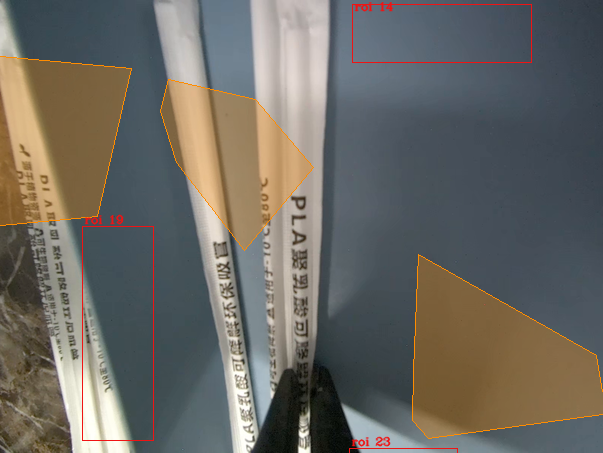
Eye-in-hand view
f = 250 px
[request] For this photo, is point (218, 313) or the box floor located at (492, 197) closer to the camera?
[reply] The box floor located at (492, 197)
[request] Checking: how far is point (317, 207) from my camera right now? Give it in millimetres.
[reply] 76 millimeters
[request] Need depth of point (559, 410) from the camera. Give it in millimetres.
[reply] 70 millimeters
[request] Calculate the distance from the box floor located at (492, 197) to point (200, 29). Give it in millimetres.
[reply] 87 millimeters
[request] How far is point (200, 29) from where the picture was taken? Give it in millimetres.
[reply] 70 millimeters
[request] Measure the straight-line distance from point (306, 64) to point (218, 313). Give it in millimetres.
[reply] 79 millimeters
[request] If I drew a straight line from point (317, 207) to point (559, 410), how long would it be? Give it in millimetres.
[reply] 86 millimeters
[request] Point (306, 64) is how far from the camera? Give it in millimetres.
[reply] 66 millimeters
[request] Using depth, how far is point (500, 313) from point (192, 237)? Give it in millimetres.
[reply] 94 millimeters
